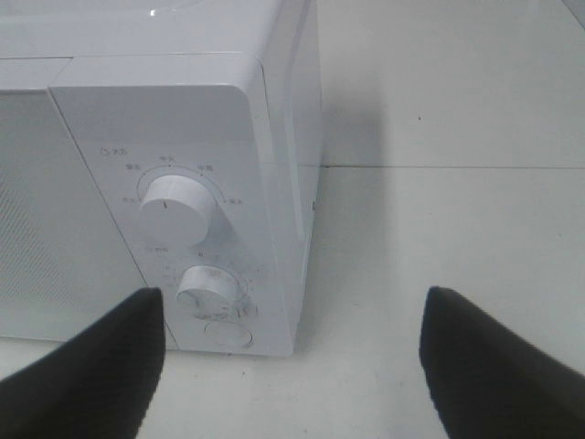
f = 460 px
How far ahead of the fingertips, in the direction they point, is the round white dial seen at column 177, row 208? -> 11.4 cm
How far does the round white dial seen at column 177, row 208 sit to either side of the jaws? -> 5.6 cm left
